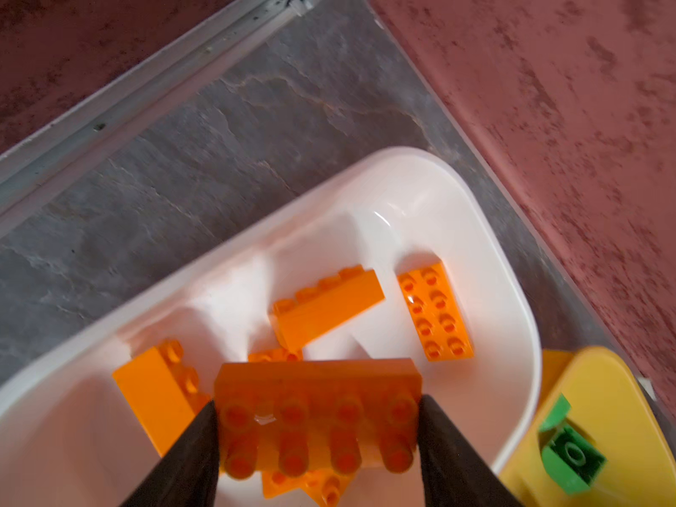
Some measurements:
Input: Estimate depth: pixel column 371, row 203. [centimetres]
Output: around 20.3 centimetres
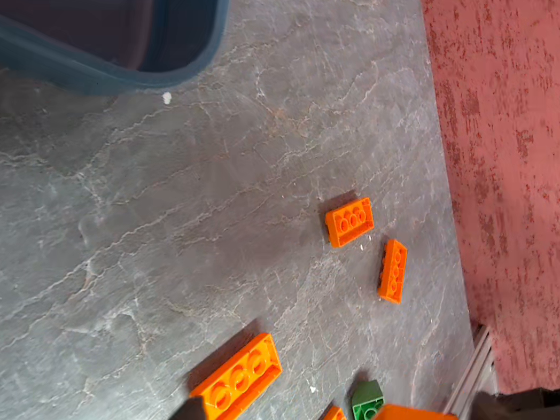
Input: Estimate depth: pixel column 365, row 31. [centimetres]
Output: around 41.4 centimetres
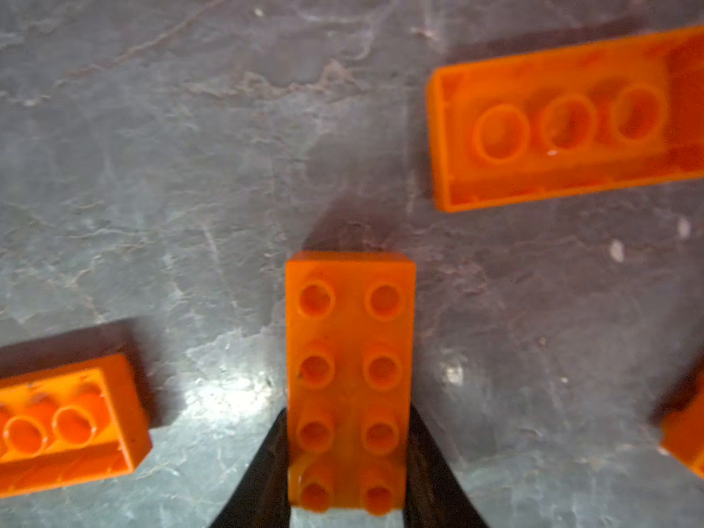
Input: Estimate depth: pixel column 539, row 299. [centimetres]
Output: around 9.3 centimetres
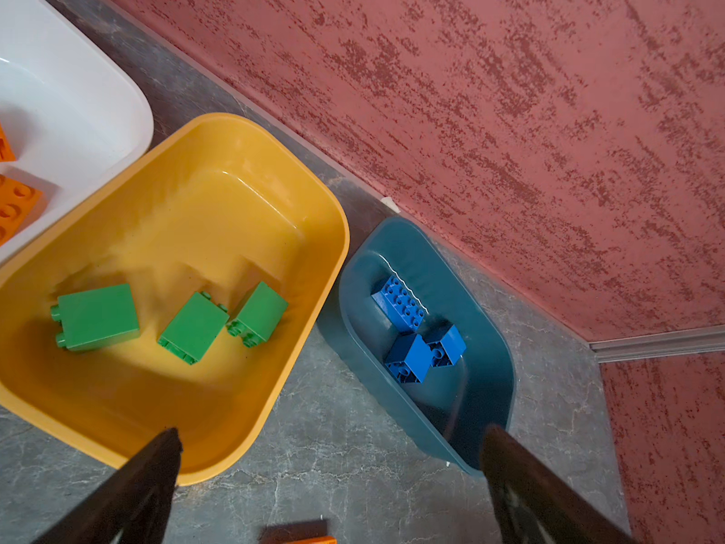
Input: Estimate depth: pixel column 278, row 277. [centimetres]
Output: around 30.0 centimetres
